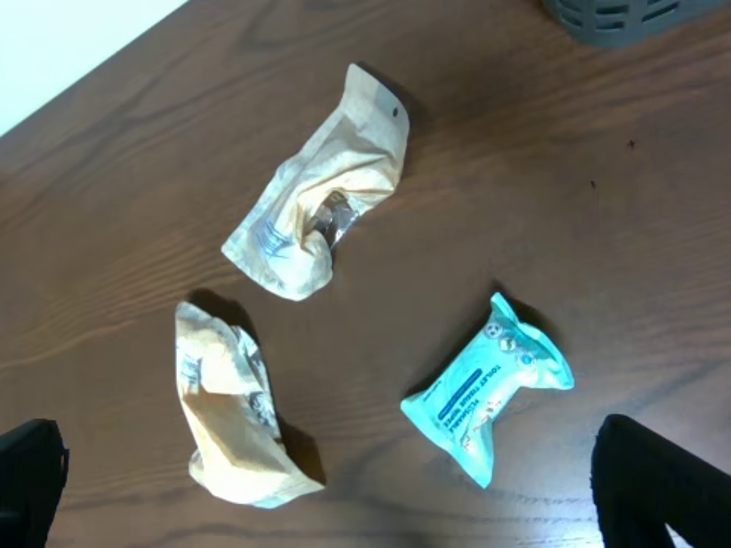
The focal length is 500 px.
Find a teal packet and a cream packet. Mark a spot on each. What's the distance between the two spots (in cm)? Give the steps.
Teal packet: pixel (512, 358), depth ≈ 34.6 cm
Cream packet: pixel (335, 180), depth ≈ 41.7 cm
Gap in the image plane ≈ 18.2 cm
Depth gap = 41.7 − 34.6 = 7.1 cm
Total distance = √(gap in the image plane² + depth gap²) = √(18.2² + 7.1²) = 19.5 cm
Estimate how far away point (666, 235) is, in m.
0.350
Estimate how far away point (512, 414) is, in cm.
38.4
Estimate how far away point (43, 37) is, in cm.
59.6
